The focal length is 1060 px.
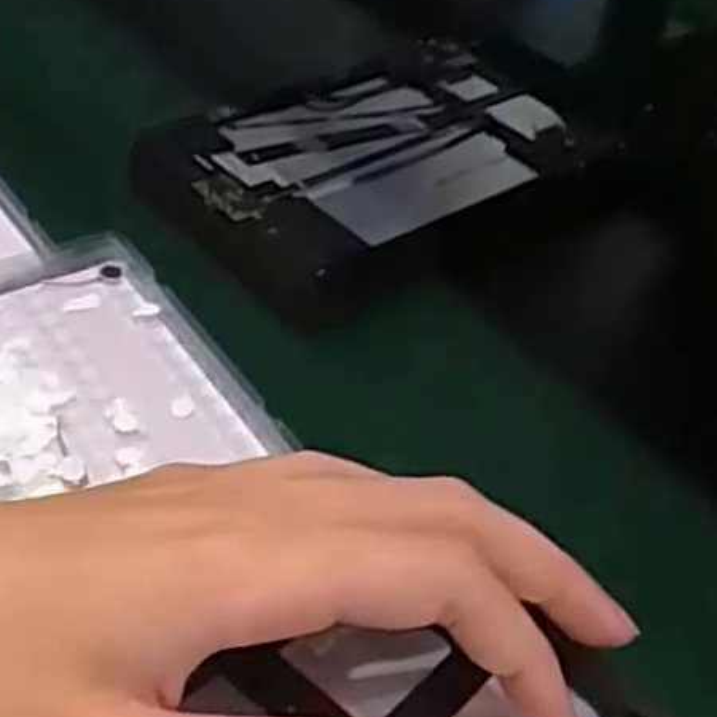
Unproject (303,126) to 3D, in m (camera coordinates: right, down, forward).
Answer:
(-0.031, -0.127, 0.591)

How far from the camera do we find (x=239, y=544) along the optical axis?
0.196 metres

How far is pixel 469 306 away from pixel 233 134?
0.155 metres

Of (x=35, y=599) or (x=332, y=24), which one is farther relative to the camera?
(x=332, y=24)

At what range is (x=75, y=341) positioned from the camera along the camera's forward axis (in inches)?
16.44

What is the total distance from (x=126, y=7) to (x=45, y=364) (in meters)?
0.646

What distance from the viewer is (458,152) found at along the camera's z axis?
1.953ft

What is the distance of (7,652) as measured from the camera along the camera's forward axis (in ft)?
0.613

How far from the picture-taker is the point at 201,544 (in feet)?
0.643

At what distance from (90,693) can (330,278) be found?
12.89 inches

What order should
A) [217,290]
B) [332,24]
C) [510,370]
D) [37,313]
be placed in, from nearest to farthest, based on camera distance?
[37,313] → [217,290] → [510,370] → [332,24]

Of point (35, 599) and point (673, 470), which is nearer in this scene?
point (35, 599)

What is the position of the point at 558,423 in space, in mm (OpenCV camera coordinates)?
(113, 38, 621)

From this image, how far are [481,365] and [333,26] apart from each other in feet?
1.709

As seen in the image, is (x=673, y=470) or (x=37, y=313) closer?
(x=37, y=313)

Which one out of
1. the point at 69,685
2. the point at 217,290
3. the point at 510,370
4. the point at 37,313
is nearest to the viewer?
the point at 69,685

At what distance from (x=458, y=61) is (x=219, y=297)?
264 mm

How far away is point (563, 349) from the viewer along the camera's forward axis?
2.019 ft

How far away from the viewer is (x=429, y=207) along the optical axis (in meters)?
0.548

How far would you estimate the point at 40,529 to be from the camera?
8.17 inches

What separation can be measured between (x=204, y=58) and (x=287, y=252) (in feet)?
1.850

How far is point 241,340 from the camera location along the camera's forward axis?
48.1 centimetres

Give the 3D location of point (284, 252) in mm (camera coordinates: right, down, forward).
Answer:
(-35, -49, 499)
